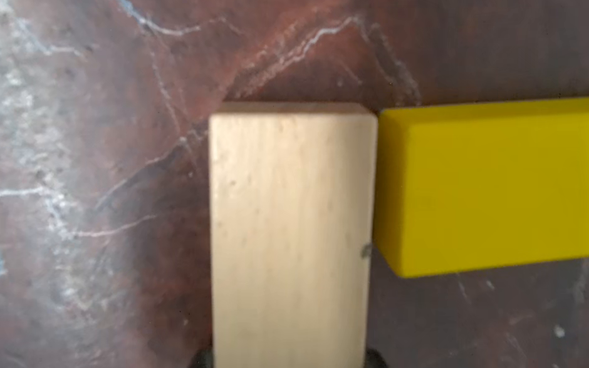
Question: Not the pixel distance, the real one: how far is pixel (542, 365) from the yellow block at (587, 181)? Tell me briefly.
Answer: My estimate is 58 millimetres.

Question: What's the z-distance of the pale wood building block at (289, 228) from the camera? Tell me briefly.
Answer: 78 millimetres or so.

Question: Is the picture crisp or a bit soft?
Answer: The picture is a bit soft, with fine details looking slightly blurred.

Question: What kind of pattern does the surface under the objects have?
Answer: The surface is a dark reddish brown with pale, irregular veins running through it, like marble.

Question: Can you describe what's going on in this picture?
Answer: Two rectangular blocks, one of pale bare wood and one yellow, lie on a dark reddish-brown surface with light veins. The pale block runs down to the bottom edge of the view, where small dark shapes show on either side of it. The yellow block lies to its right and runs off the right edge.

